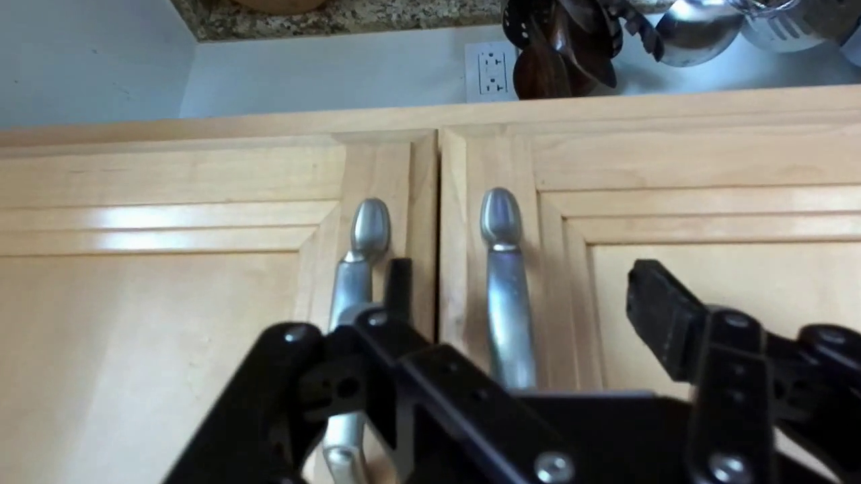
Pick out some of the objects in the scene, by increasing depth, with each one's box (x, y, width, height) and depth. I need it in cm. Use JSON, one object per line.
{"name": "silver cabinet handle", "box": [323, 198, 67, 286], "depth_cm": 14.8}
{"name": "silver cabinet handle", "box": [480, 188, 57, 201], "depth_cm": 15.7}
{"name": "wooden cabinet door", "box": [439, 110, 422, 287], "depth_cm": 18.7}
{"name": "wooden cabinet door", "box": [0, 131, 438, 353], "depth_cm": 20.8}
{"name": "dark wooden spoon", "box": [548, 0, 69, 88], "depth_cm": 47.7}
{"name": "metal ladle", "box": [656, 0, 89, 67], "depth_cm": 48.8}
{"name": "white electrical outlet", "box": [465, 42, 52, 61], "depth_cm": 63.4}

